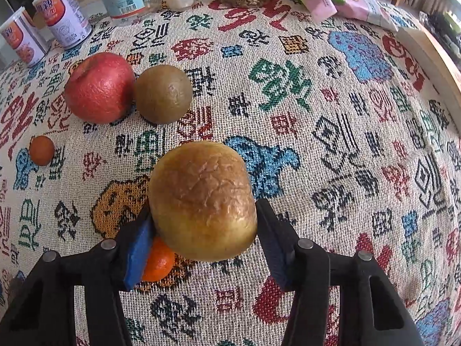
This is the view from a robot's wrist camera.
<question>Hey, quick question: would the yellow-brown potato-like fruit at pixel (201, 200) be narrow enough for the gripper if the fingers open to 2 cm? Answer yes or no.</question>
<answer>No.</answer>
<question>In the image, should the red apple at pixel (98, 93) move up or down to reach the yellow-brown potato-like fruit at pixel (201, 200)?</question>
<answer>Down.</answer>
<question>Vertically in the image, from the yellow-brown potato-like fruit at pixel (201, 200) to the patterned cloth at pixel (338, 125): up or down?</question>
<answer>Up.</answer>
<question>Which horizontal direction should the red apple be moved so that it is in the centre of the image, not off to one side?</question>
<answer>Right.</answer>
<question>In this photo, with respect to the patterned cloth at pixel (338, 125), does the red apple appear left or right?</question>
<answer>Left.</answer>
<question>The yellow-brown potato-like fruit at pixel (201, 200) is the target. Does the patterned cloth at pixel (338, 125) need to go farther from the camera or closer to it to reach it? Answer with one word.</question>
<answer>Closer.</answer>
<question>Imagine someone sliding the yellow-brown potato-like fruit at pixel (201, 200) over to the patterned cloth at pixel (338, 125). Right or left, in the image?</question>
<answer>Right.</answer>
